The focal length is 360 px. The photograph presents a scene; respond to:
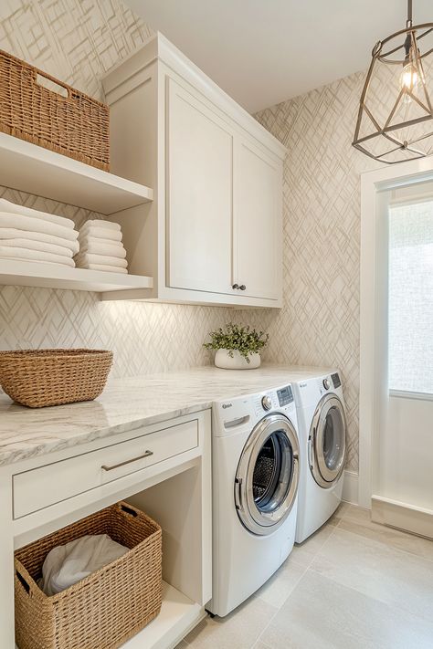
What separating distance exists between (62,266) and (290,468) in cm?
136

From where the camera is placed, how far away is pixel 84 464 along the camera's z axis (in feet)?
3.30

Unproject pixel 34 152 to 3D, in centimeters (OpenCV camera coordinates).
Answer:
(-62, -58, 123)

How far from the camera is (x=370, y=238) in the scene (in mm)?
2246

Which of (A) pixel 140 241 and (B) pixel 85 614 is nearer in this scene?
(B) pixel 85 614

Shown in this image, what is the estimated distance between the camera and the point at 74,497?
0.99 metres

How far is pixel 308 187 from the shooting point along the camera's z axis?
2551 millimetres

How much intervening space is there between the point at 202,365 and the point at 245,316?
1.97 feet

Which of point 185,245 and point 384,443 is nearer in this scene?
point 185,245

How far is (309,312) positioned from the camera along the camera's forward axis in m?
2.55

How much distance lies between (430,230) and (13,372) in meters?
2.21

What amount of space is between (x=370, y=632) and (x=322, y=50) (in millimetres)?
2900

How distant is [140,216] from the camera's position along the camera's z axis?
5.55ft

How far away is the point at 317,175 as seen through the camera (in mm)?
2504

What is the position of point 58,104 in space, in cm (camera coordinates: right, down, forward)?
(-58, -81, 134)

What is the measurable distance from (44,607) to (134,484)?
39 centimetres

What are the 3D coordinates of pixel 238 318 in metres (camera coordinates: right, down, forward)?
(0.18, -0.05, 2.87)

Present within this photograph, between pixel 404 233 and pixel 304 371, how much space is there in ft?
3.35

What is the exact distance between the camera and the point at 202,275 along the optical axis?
1.87 metres

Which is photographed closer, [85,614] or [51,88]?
[85,614]

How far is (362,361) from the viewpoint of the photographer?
2.29 meters

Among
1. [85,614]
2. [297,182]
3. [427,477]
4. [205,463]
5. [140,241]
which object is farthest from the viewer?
[297,182]

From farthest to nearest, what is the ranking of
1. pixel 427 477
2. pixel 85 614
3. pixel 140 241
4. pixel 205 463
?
pixel 427 477, pixel 140 241, pixel 205 463, pixel 85 614
